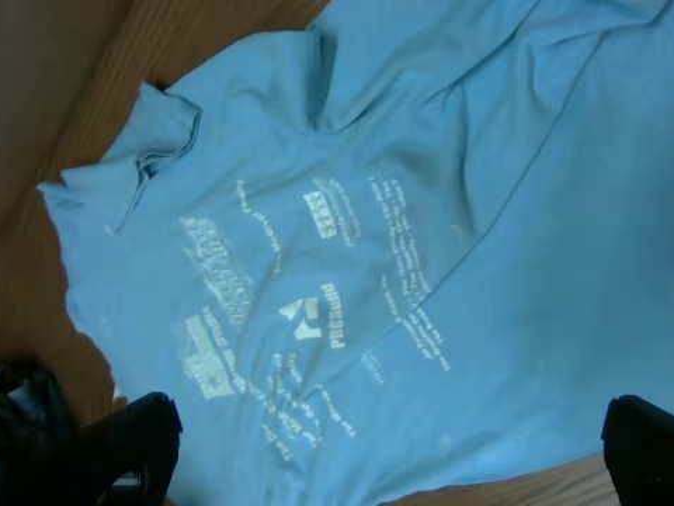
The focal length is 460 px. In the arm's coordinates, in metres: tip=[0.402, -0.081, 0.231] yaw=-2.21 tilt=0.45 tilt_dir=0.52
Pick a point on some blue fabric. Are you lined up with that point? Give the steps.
Blue fabric: at (461, 218)
Where the gripper would land: (536, 223)
Gap right in the picture ~ -0.052 m
Gap up in the picture ~ -0.002 m
Picture right, in the arm's axes = (cos(yaw), sin(yaw)) = (cos(-2.21), sin(-2.21)) = (-0.597, -0.803)
Picture up, in the arm's axes = (-sin(yaw), cos(yaw)) = (0.803, -0.597)
Move = gap right * picture right + gap up * picture up = -0.052 * (-0.597, -0.803) + (-0.002) * (0.803, -0.597) = (0.029, 0.043) m
Target = tip + move = (0.402, -0.081) + (0.029, 0.043) = (0.431, -0.038) m
Length of the move = sqrt(0.029**2 + 0.043**2) = 0.052 m
Lined up (within 0.02 m)? 0.052 >= 0.02, so no
